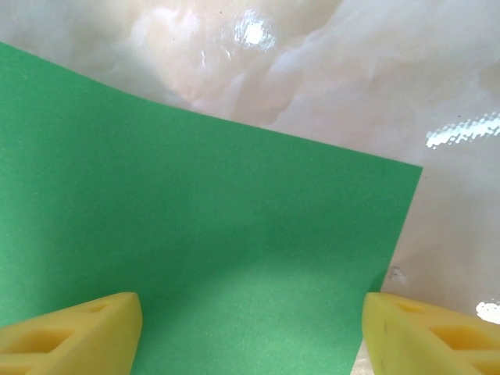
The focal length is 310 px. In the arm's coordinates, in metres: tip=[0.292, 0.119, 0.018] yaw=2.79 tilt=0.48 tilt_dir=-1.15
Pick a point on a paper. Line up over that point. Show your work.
Paper: at (211, 250)
Where the gripper would land: (256, 301)
Gap right in the picture ~ -0.014 m
Gap up in the picture ~ 0.016 m
Picture right, in the arm's axes = (cos(yaw), sin(yaw)) = (cos(2.79), sin(2.79)) = (-0.939, 0.344)
Picture up, in the arm's axes = (-sin(yaw), cos(yaw)) = (-0.344, -0.939)
Move = gap right * picture right + gap up * picture up = -0.014 * (-0.939, 0.344) + 0.016 * (-0.344, -0.939) = (0.008, -0.020) m
New position = tip + move = (0.292, 0.119) + (0.008, -0.020) = (0.300, 0.099) m
Length of the move = sqrt(0.008**2 + (-0.020)**2) = 0.022 m
Lined up already (within 0.02 m)? 0.022 >= 0.02, so no
